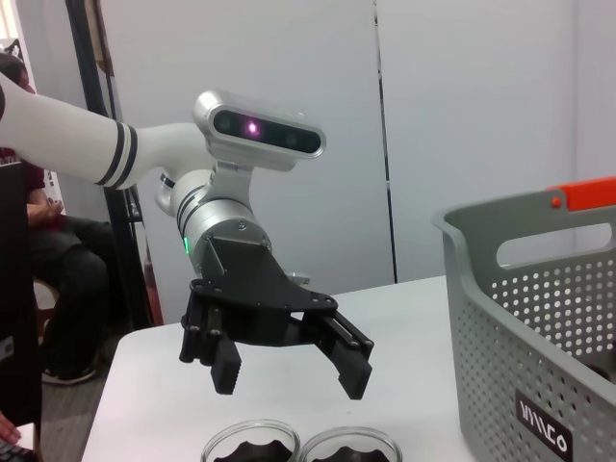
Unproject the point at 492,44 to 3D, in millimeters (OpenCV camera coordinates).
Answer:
(267, -285, 881)

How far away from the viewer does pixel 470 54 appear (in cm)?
89.2

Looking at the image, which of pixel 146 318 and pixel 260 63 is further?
pixel 146 318

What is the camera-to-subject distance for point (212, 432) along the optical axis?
54.7 centimetres

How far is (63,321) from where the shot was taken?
7.059 ft

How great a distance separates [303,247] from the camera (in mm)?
982

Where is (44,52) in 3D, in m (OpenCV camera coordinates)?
(-1.154, -0.783, 2.526)

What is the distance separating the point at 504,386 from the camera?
0.38m

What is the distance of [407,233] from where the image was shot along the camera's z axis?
100.5 cm

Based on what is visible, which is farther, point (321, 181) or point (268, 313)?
point (321, 181)

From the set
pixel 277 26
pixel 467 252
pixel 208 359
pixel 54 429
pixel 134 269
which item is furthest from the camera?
pixel 54 429

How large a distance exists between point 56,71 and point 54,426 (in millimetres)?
1500

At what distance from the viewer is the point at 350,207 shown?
98.0 centimetres

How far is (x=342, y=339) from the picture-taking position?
1.192 feet

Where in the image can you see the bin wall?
[539,328]

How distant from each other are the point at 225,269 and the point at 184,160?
178 millimetres

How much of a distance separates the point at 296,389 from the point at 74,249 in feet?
5.81

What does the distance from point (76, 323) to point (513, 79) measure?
1.82 meters
